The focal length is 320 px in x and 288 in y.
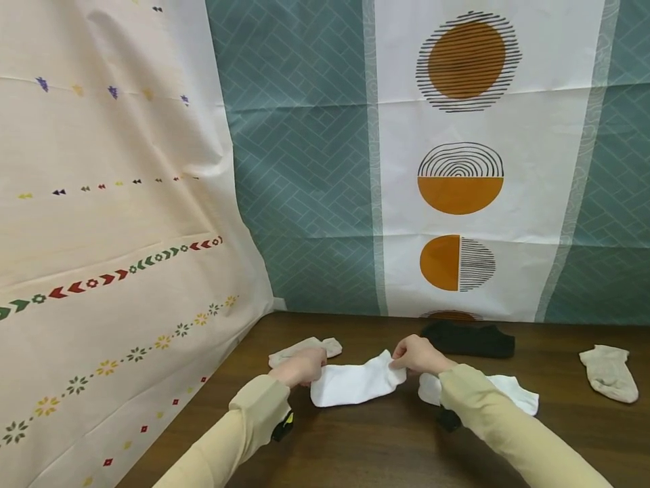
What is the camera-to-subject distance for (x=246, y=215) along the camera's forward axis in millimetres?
688

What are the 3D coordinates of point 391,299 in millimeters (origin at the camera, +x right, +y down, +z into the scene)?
(150, 141, 709)

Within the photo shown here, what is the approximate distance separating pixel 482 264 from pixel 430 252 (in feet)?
0.351

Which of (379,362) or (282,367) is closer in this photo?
(282,367)

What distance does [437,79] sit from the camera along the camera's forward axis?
512mm

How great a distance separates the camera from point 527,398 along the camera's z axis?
459mm

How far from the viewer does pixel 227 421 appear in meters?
0.386

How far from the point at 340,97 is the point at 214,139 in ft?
0.790

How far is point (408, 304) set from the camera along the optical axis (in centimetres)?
70.7

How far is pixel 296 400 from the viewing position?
1.781 feet

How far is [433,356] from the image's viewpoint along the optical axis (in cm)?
44.6

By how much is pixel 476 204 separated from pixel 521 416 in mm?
384

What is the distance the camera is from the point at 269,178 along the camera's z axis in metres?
0.635

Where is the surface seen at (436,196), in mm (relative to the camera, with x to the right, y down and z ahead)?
(213, -102, 585)

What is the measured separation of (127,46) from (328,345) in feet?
2.092

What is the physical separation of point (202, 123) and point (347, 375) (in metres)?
0.550

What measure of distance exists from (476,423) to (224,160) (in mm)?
599

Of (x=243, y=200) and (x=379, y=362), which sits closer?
(x=379, y=362)

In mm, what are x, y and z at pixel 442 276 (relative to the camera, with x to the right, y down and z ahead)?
(248, 78, 649)

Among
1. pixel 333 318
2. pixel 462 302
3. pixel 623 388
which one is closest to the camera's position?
pixel 623 388

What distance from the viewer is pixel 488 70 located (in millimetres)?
470

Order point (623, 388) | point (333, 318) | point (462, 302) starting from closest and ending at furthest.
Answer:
point (623, 388)
point (462, 302)
point (333, 318)
